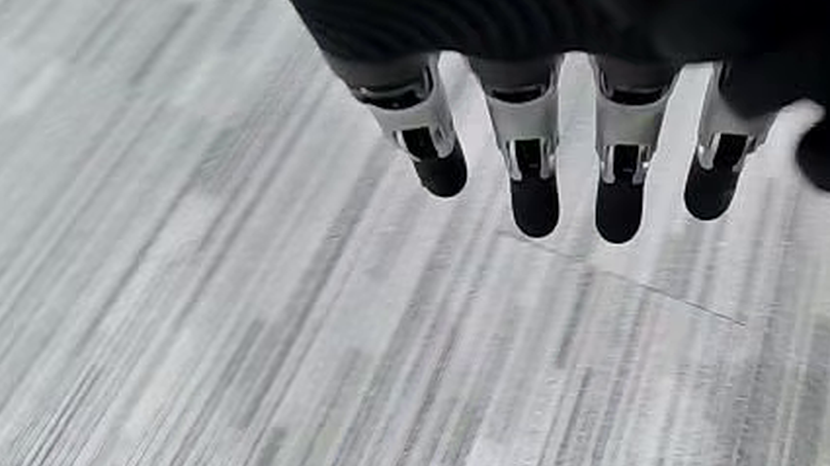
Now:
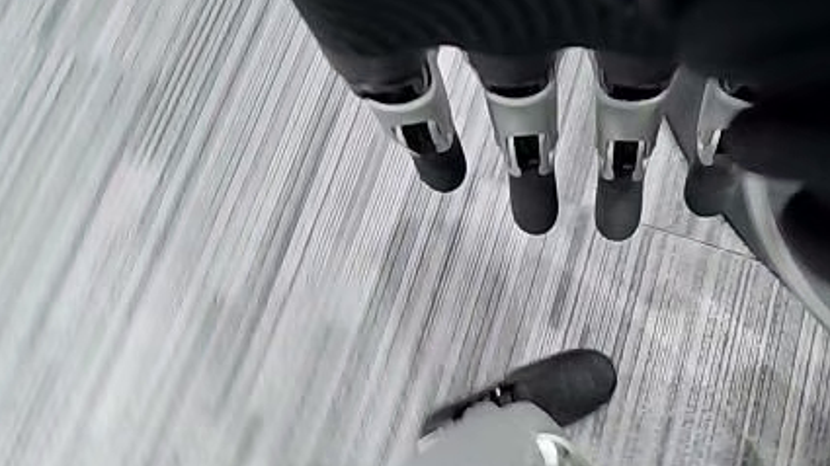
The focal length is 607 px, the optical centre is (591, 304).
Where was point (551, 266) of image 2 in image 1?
[560, 317]
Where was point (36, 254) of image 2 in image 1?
[99, 267]
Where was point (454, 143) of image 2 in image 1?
on the gripper
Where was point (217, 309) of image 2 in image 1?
[257, 328]
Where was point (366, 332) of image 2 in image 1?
[391, 359]
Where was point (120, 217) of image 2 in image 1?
[181, 241]
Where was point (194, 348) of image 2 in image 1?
[232, 361]
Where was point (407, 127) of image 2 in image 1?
on the gripper
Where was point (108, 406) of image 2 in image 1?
[144, 410]
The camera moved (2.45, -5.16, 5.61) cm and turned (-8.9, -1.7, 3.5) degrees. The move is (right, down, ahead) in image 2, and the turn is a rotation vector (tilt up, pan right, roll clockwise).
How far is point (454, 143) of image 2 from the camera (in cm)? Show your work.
In image 1: it moves with the camera, so can't triangulate
Depth by eye ≈ 16.2 cm
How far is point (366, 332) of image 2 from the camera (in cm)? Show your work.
In image 1: (391, 359)
Lens distortion: small
Without the rotation = (391, 359) rotated by (8.9, 1.7, -3.5) degrees = (412, 276)
Shift in y = 276 - 332 = -56 px
Pixels from centre = 276 - 304 = -28 px
Depth = (focal length · move down - pixels from centre · move ahead) / shift = (607 · (-5.16) - (-28) · 5.61) / (-56) = (-3132.12 - (-157.08)) / (-56) = -2975.04 / (-56) = 53.1 cm
